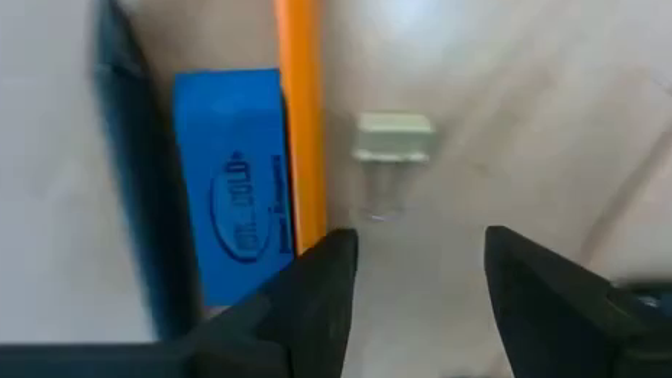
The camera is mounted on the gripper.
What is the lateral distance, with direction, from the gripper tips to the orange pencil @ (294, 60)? 2.5cm to the left.
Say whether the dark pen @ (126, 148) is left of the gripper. Yes.
